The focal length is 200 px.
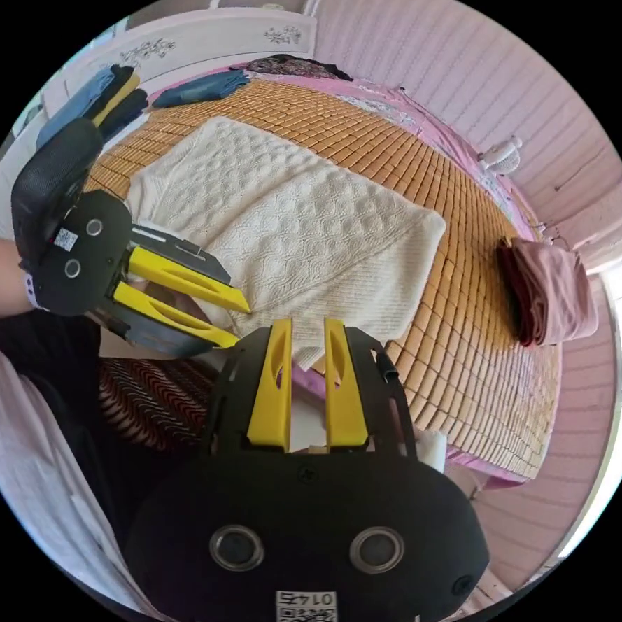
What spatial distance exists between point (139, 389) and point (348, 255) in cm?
37.2

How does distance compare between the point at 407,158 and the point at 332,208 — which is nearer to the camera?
the point at 332,208

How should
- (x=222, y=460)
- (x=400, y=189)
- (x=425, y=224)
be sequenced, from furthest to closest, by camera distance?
(x=400, y=189), (x=425, y=224), (x=222, y=460)

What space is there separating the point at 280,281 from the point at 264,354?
13.3 centimetres

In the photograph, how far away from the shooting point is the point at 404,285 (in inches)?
8.59

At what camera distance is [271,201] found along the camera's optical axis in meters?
0.22

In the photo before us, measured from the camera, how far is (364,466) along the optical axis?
1.71 inches

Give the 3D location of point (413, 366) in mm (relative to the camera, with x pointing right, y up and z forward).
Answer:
(133, -71, 227)

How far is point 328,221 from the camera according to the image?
0.741 feet

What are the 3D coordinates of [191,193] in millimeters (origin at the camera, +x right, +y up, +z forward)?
(-170, 170, 222)

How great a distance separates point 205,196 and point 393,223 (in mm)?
251

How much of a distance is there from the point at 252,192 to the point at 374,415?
288 mm

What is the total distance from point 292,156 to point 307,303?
0.798ft

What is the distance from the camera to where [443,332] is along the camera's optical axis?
0.25m

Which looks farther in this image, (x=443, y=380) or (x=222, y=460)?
(x=443, y=380)

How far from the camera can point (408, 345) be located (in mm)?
233

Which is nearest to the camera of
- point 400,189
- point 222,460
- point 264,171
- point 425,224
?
point 222,460

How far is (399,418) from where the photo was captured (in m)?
0.06

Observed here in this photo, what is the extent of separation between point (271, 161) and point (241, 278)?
206 millimetres

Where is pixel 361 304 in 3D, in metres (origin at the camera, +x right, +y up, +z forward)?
(0.058, 0.008, 0.221)

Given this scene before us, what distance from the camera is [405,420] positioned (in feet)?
0.20

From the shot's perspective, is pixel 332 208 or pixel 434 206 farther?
pixel 434 206

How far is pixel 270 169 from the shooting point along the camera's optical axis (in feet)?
0.83
